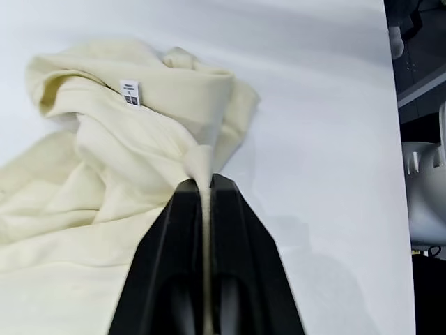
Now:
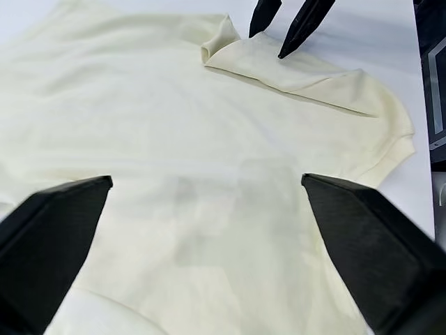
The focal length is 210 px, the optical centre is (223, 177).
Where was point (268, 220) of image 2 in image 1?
hidden
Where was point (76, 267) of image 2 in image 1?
on the gripper
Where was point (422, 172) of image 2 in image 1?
[392, 143]
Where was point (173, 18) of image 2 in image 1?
out of view
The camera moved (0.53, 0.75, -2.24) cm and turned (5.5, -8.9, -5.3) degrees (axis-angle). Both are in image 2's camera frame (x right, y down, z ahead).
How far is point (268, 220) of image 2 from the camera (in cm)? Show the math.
In image 1: hidden, so can't triangulate
Estimated depth ≈ 19.0 cm
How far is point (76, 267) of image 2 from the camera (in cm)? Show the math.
In image 1: it moves with the camera, so can't triangulate
Estimated depth ≈ 7.5 cm
